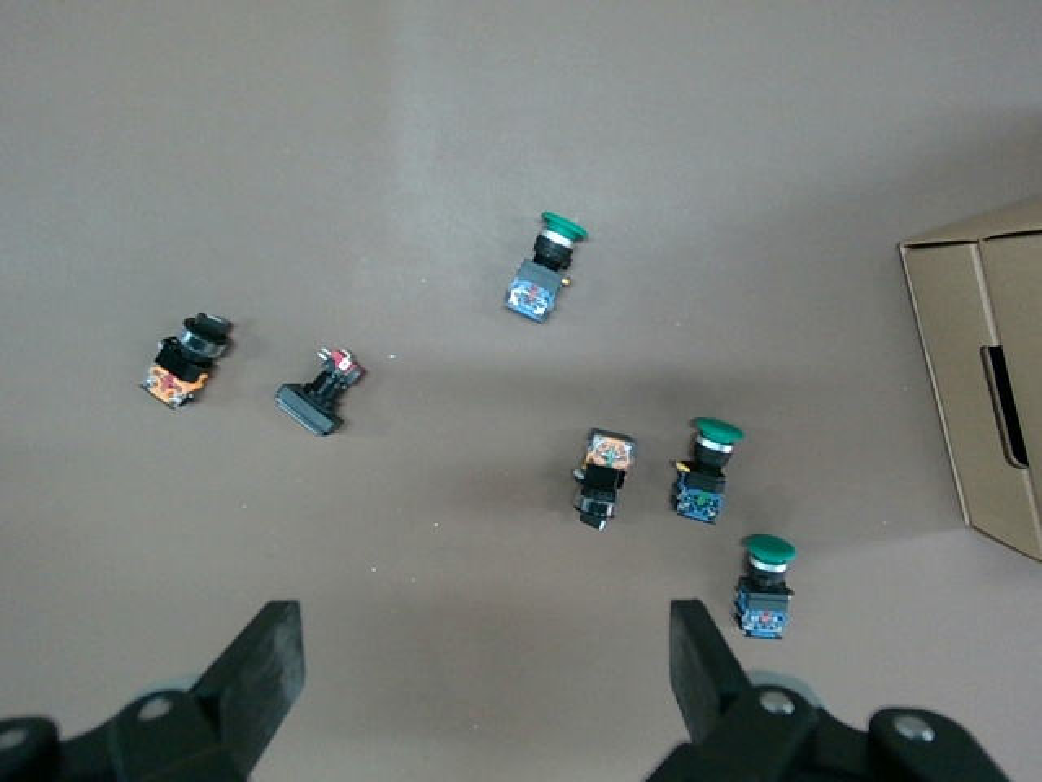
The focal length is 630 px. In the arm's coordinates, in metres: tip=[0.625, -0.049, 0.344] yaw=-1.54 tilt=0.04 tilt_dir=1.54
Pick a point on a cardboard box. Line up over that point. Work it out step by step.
Cardboard box: at (984, 377)
Spot straight below the gripper: (524, 417)
Offset right in the image ≈ 0.326 m
Offset up in the image ≈ 0.035 m
Image right, in the arm's axes = (cos(yaw), sin(yaw)) = (cos(-1.54), sin(-1.54)) = (0.031, -1.000)
Image up, in the arm's axes = (-sin(yaw), cos(yaw)) = (1.000, 0.031)
Move = offset right × image right + offset up × image up = 0.326 × (0.031, -1.000) + 0.035 × (1.000, 0.031) = (0.045, -0.325) m
Goal = tip + move = (0.625, -0.049) + (0.045, -0.325) = (0.670, -0.374) m
Length of the move = √(0.045² + (-0.325)²) = 0.328 m
Lined up to begin with (within 0.02 m)? 0.328 ≥ 0.02, so no
